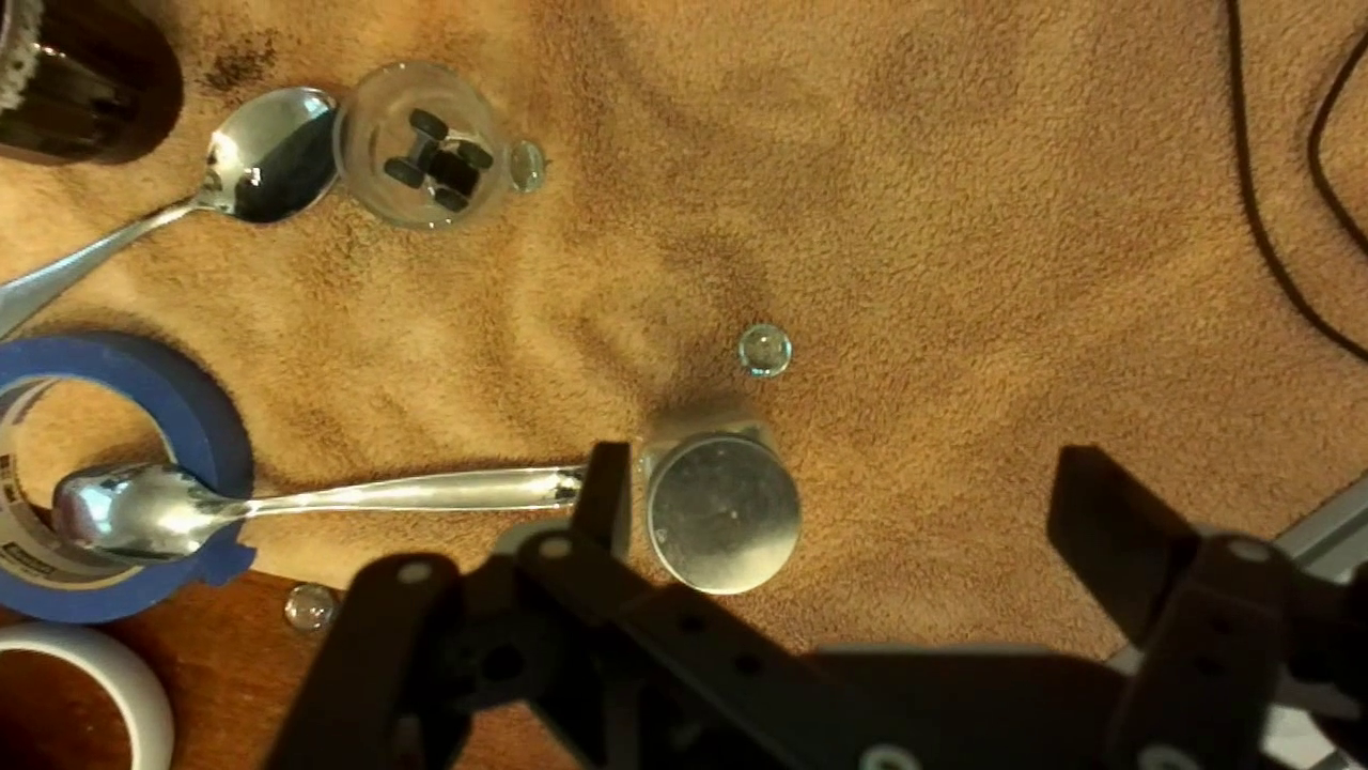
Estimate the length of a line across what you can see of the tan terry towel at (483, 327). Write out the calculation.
Actual size ≈ 50.2 cm
Endpoints: (30, 327), (1307, 327)
Size in pixels = 1307 - 30 = 1277 px
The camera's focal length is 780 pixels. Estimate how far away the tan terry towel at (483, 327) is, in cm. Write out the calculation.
Depth = focal length · actual size / size in pixels = 780 · 50.2 / 1277 = 30.7 cm
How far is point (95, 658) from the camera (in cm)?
29.9
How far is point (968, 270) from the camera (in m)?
0.311
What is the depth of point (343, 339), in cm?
30.7
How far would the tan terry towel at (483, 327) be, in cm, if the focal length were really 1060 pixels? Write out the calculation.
Depth = focal length · actual size / size in pixels = 1060 · 50.2 / 1277 = 41.7 cm
